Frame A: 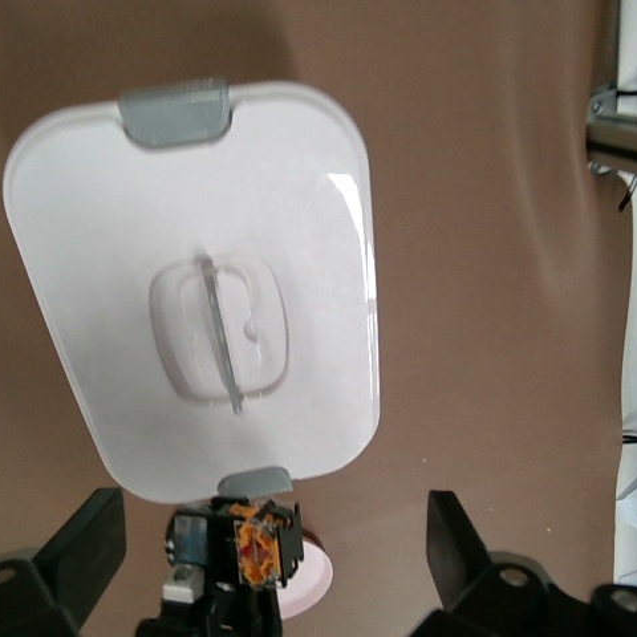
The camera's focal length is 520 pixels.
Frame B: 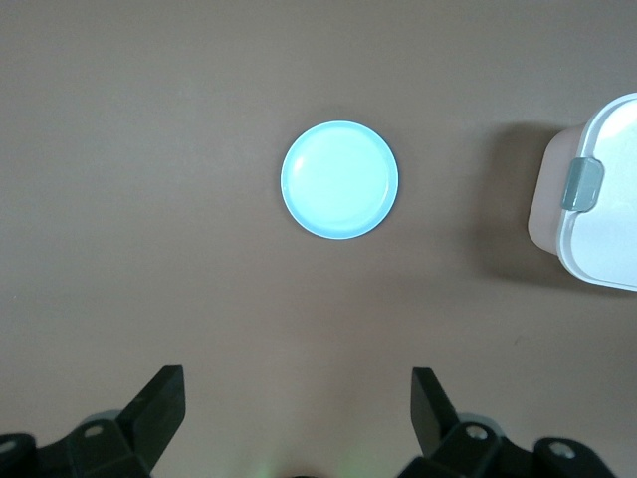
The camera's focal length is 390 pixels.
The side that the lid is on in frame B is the right.
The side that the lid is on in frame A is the left.
